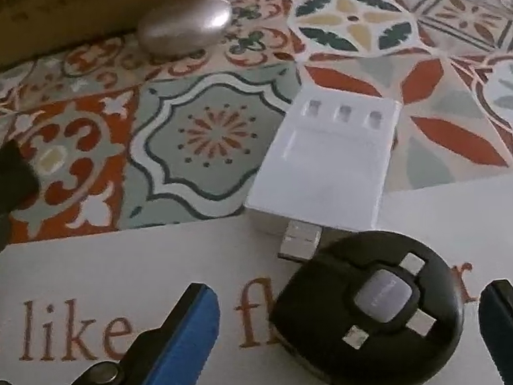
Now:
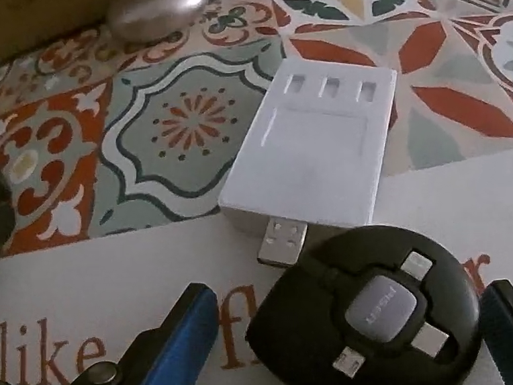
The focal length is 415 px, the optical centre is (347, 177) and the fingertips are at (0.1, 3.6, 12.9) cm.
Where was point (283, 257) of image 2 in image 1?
[301, 252]
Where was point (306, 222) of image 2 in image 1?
[320, 225]
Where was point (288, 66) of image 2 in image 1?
[306, 92]
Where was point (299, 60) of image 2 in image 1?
[314, 87]
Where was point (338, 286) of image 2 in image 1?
[349, 276]
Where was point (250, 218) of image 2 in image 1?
[271, 220]
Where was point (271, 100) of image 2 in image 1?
[290, 121]
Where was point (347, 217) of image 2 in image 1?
[355, 223]
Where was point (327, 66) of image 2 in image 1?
[339, 95]
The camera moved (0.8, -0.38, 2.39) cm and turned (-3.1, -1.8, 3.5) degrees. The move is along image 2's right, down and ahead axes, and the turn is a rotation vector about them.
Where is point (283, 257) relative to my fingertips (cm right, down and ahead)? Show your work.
Same point in image 1: (301, 252)
Lens distortion: small
Without the rotation = (301, 252) rotated by (3.1, 1.8, -3.5) degrees = (318, 231)
Disparity in x = 318 - 283 = 35 px
Pixels from centre = 318 - 347 = -29 px
Depth = (focal length * move right - pixels from centre * move ahead) / disparity = (415 * 0.8 - (-29) * 2.39) / 35 = (332 - (-69.31)) / 35 = 401.31 / 35 = 11.5 cm
Right of the camera = (x - centre x) * depth / focal length = (283 - 347) * 11.5 / 415 = -1.8 cm
Down from the camera = (y - centre y) * depth / focal length = (257 - 177) * 11.5 / 415 = 2.2 cm
From the fingertips = (right, down, depth) - fingertips = (-1.8, 2.2, 11.5) - (0.1, 3.6, 12.9) = (-1.9, -1.4, -1.4) cm
Would closing now pinch that exact spot? maybe
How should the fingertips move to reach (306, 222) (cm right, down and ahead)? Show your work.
Same point in image 1: (320, 225)
Lens distortion: small
Without the rotation = (320, 225) rotated by (3.1, 1.8, -3.5) degrees = (335, 203)
Disparity in x = 335 - 306 = 29 px
Pixels from centre = 335 - 347 = -12 px
Depth = (focal length * move right - pixels from centre * move ahead) / disparity = (415 * 0.8 - (-12) * 2.39) / 29 = (332 - (-28.68)) / 29 = 360.68 / 29 = 12.4 cm
Right of the camera = (x - centre x) * depth / focal length = (306 - 347) * 12.4 / 415 = -1.2 cm
Down from the camera = (y - centre y) * depth / focal length = (222 - 177) * 12.4 / 415 = 1.3 cm
From the fingertips = (right, down, depth) - fingertips = (-1.2, 1.3, 12.4) - (0.1, 3.6, 12.9) = (-1.3, -2.3, -0.5) cm
Would closing now pinch that exact spot? no
